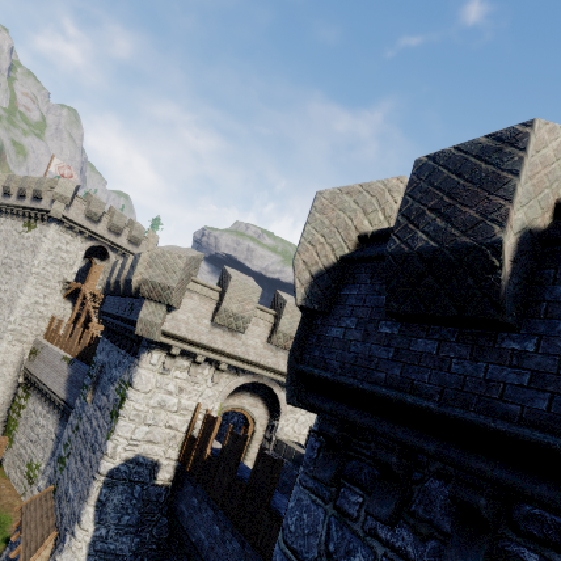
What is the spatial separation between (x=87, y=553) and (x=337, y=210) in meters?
14.4

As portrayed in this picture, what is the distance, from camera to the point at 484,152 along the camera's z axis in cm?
412

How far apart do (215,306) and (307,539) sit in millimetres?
10982

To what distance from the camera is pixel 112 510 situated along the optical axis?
13.7 m

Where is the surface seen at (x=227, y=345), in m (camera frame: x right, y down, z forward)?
(-2.04, 2.53, 15.77)

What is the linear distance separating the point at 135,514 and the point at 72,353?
19.5 m

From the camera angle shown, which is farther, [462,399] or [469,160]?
[469,160]

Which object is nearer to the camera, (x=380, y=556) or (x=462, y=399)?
(x=462, y=399)

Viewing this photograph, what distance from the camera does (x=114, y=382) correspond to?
54.4ft

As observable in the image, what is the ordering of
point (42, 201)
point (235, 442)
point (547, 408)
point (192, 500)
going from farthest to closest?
point (42, 201), point (192, 500), point (235, 442), point (547, 408)

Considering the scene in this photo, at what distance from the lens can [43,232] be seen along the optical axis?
35200mm

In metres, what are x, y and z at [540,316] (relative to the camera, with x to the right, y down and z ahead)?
(2.18, 0.32, 3.56)

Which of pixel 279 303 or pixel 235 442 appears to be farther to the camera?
pixel 279 303

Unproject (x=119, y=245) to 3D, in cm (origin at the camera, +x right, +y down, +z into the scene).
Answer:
(-1546, -317, 4028)

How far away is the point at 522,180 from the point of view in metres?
3.68

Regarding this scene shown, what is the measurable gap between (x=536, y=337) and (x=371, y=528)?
2.77m

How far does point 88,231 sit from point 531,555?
39.7 m

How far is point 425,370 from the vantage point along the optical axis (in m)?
4.26

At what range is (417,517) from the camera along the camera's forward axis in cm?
417

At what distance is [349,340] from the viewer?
5.38 meters

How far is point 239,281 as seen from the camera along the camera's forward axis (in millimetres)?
15522

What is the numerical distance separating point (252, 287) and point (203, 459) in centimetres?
630

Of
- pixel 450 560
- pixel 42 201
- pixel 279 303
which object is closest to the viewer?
pixel 450 560
